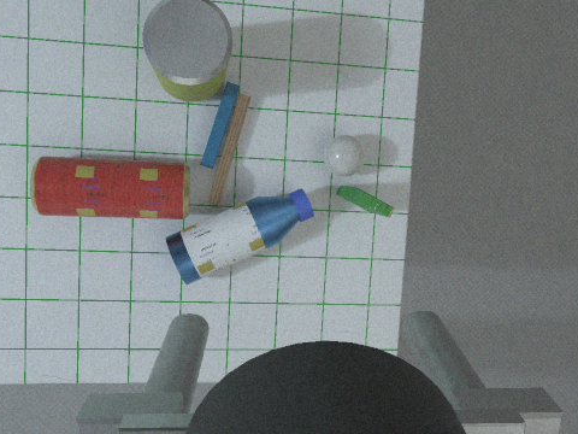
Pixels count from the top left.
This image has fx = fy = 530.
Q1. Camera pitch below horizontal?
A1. 79°

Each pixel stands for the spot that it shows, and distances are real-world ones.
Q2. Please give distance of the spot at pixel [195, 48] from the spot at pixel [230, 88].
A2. 10 centimetres

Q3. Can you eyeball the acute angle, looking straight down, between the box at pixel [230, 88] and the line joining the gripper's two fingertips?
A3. 71°

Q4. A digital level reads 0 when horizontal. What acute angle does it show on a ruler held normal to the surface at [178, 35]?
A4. 90°

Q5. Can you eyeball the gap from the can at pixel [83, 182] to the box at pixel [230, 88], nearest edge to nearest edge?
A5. 1 centimetre

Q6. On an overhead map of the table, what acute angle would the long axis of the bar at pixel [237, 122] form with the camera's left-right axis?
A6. 73°

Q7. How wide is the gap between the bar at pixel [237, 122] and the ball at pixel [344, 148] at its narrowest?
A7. 8 centimetres

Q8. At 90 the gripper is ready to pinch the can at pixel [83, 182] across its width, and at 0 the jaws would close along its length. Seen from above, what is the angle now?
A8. 3°

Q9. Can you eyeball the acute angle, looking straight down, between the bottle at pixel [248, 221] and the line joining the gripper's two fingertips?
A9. 23°

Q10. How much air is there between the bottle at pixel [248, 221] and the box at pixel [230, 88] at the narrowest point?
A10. 4 centimetres

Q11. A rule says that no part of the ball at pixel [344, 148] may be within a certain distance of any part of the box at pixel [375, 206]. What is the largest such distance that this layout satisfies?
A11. 1 centimetre

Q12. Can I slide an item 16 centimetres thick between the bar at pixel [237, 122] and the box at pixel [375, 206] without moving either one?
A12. no

